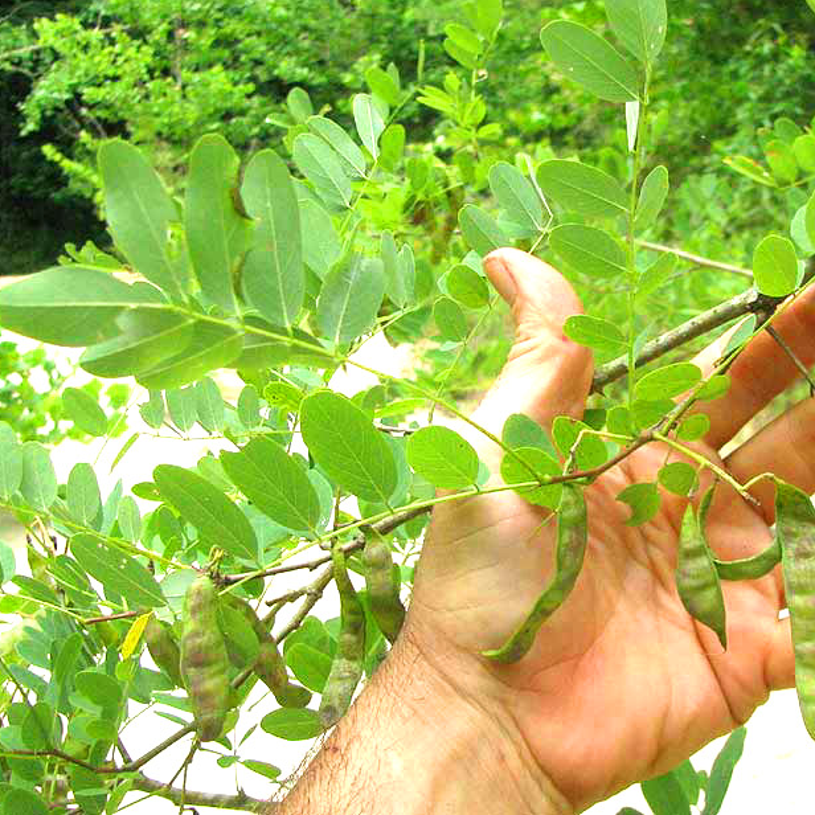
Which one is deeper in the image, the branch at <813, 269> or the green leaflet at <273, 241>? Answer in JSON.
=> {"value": "branch"}
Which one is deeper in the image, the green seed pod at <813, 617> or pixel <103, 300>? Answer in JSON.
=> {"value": "green seed pod at <813, 617>"}
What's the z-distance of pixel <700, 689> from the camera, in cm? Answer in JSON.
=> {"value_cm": 60.4}
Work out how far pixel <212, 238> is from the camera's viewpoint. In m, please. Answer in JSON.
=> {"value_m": 0.393}
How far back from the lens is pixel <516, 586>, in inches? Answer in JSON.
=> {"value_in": 20.7}
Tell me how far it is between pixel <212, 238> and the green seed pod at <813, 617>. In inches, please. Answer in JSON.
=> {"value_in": 7.6}
